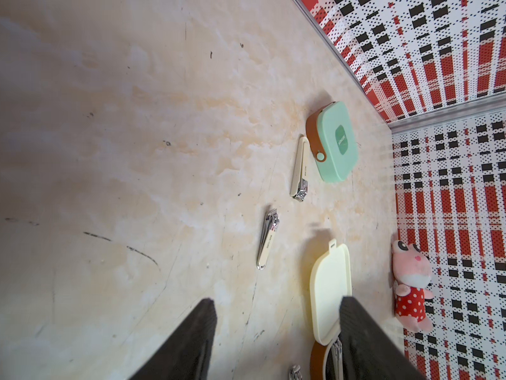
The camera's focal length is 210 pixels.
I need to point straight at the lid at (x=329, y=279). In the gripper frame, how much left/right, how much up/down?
0.083 meters right, 0.176 meters down.
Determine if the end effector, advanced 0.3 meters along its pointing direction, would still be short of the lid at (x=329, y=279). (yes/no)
No.
